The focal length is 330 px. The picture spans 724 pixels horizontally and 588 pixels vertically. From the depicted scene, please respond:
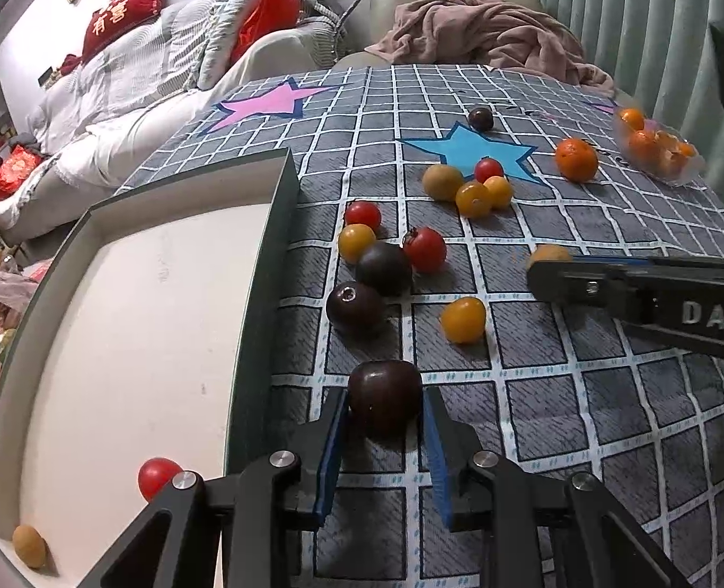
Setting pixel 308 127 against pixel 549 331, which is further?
pixel 308 127

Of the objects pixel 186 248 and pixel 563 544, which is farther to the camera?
pixel 186 248

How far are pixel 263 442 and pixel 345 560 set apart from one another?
57mm

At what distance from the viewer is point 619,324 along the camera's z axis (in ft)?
0.443

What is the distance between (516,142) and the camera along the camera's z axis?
0.878 feet

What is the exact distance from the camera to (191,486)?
62mm

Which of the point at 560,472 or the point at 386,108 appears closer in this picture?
the point at 560,472

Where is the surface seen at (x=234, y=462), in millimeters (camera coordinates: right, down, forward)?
(-42, 53, 89)

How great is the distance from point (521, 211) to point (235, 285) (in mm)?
186

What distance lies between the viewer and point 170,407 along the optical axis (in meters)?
0.130

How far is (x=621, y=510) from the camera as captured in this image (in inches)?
1.70

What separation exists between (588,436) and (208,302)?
0.200 metres

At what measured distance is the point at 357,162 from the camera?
9.74 inches

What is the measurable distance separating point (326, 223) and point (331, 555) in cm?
17.9

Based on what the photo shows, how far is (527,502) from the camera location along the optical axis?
0.181 feet

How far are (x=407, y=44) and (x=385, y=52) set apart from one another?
8.1 centimetres

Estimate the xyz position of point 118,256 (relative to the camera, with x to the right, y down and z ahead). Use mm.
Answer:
(-198, -34, 211)

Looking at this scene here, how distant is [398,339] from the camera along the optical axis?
14.6 cm

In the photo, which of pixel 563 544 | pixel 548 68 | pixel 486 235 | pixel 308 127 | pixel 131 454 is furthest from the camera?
pixel 548 68

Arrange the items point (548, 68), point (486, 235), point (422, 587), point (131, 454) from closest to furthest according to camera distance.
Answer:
point (422, 587), point (131, 454), point (486, 235), point (548, 68)

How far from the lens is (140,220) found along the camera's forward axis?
0.232m

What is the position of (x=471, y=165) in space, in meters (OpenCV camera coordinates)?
(0.085, -0.104, 0.236)

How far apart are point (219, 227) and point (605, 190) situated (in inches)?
12.13
